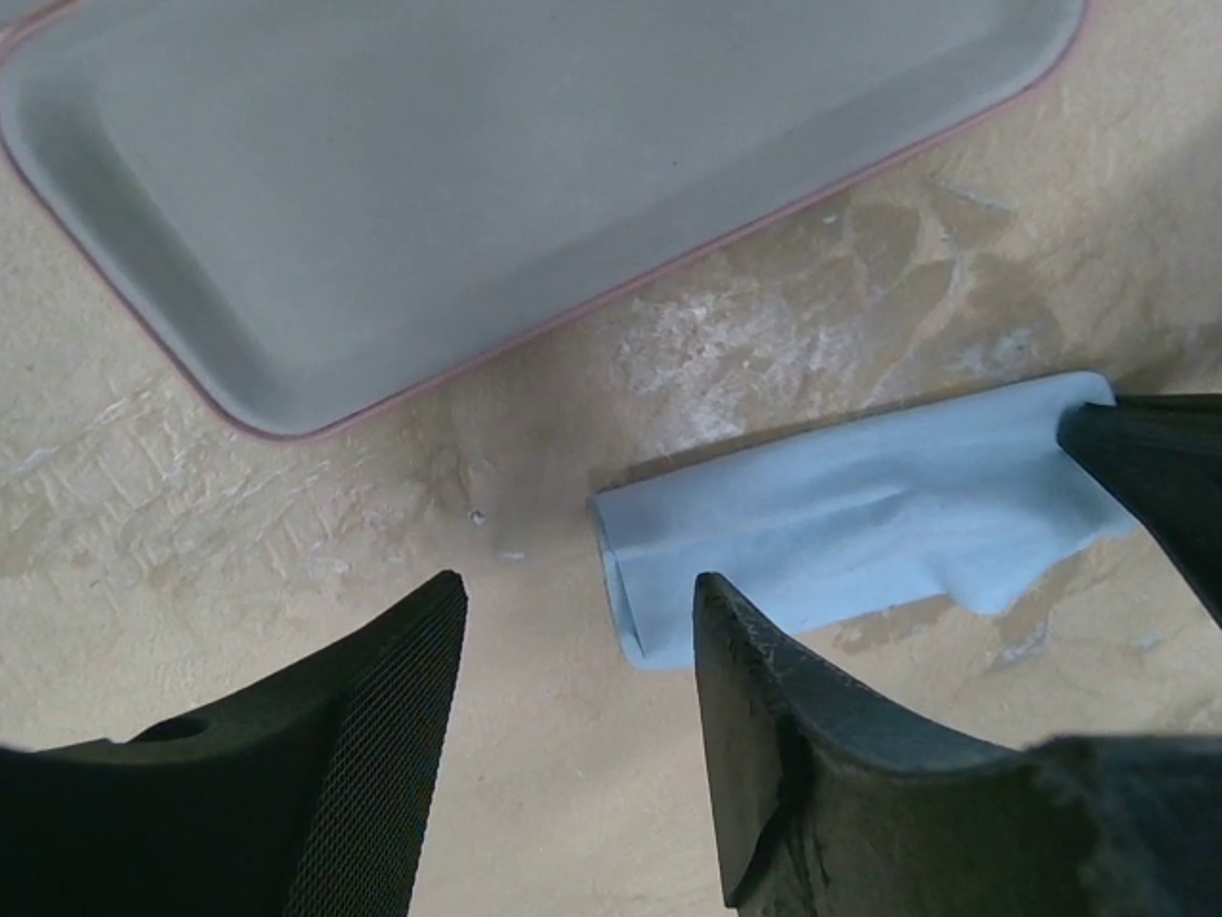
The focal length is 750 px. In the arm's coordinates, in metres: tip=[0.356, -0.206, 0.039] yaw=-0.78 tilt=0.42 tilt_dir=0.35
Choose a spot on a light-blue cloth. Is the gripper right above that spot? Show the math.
Light-blue cloth: pixel (957, 497)
Where the gripper would land: (564, 531)
Gap right in the image ≈ 0.095 m
Gap up in the image ≈ 0.004 m
Image right, in the arm's axes = (cos(yaw), sin(yaw)) = (cos(-0.78), sin(-0.78)) = (0.711, -0.703)
Image up, in the arm's axes = (-sin(yaw), cos(yaw)) = (0.703, 0.711)
Move = gap right × image right + gap up × image up = 0.095 × (0.711, -0.703) + 0.004 × (0.703, 0.711) = (0.070, -0.064) m
Target = tip + move = (0.356, -0.206) + (0.070, -0.064) = (0.426, -0.270) m
Length of the move = √(0.070² + (-0.064)²) = 0.095 m
Lined up (within 0.02 m)? 0.095 ≥ 0.02, so no
